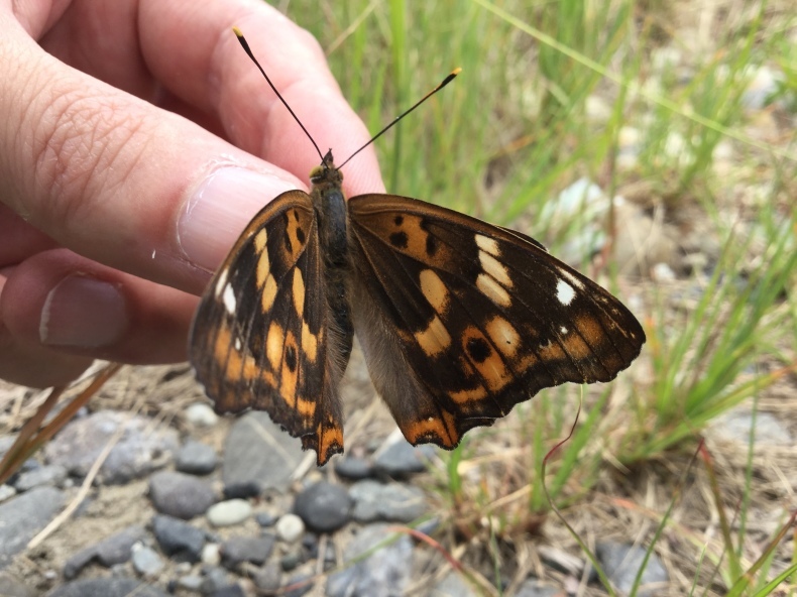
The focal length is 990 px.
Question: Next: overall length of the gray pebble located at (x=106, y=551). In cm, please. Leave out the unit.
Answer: 3.1

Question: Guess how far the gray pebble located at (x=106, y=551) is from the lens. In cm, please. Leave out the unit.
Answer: 33.2

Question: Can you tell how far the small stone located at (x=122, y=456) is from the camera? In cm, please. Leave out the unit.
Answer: 37.0

